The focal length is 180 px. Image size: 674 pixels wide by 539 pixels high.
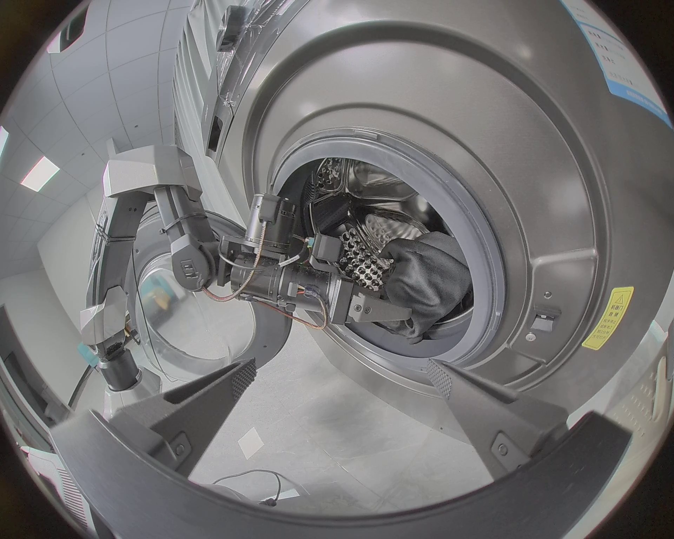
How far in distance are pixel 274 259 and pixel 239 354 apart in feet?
1.25

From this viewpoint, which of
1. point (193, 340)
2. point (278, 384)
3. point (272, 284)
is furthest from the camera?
point (278, 384)

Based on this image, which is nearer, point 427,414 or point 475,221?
point 475,221

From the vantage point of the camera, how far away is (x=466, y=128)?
67mm

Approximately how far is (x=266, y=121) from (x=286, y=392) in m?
0.80

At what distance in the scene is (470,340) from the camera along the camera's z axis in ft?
0.46

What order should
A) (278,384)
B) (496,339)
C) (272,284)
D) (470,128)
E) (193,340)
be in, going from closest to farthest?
(470,128) < (496,339) < (272,284) < (193,340) < (278,384)

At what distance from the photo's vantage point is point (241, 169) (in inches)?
9.96

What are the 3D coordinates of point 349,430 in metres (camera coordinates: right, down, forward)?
(0.036, 0.477, 0.429)

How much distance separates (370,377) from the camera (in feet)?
1.34

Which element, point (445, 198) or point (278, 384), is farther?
point (278, 384)

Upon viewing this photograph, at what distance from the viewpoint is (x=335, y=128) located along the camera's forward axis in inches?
4.73

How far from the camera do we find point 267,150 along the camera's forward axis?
0.630 ft

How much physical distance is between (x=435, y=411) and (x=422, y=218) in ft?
1.35

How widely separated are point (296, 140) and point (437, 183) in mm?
138

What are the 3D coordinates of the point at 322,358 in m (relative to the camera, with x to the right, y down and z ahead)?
(-0.065, 0.373, 0.719)

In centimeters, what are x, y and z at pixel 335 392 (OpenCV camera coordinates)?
(-0.7, 42.7, 56.0)

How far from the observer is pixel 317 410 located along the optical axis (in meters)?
0.52

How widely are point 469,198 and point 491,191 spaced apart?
0.044 ft

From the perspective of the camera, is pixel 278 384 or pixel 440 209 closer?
pixel 440 209

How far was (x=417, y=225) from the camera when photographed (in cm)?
41.0

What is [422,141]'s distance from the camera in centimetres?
8.9

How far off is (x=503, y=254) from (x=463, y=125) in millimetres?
79
